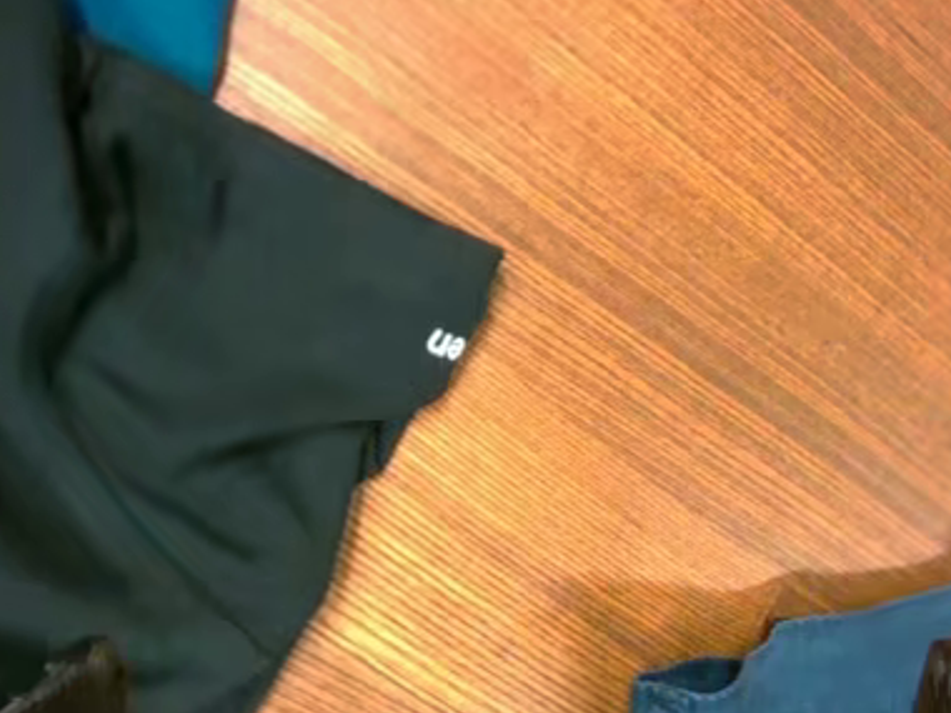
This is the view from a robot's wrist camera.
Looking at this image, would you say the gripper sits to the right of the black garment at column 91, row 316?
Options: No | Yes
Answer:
Yes
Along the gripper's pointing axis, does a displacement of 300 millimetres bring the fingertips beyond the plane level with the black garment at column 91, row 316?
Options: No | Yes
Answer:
Yes
